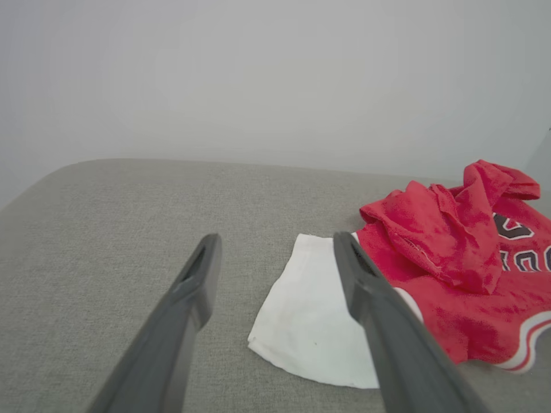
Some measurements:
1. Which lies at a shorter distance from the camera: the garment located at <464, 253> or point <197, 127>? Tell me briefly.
The garment located at <464, 253>.
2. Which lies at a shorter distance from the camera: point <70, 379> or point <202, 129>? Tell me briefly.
Point <70, 379>.
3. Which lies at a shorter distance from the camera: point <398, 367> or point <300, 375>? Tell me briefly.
Point <398, 367>.
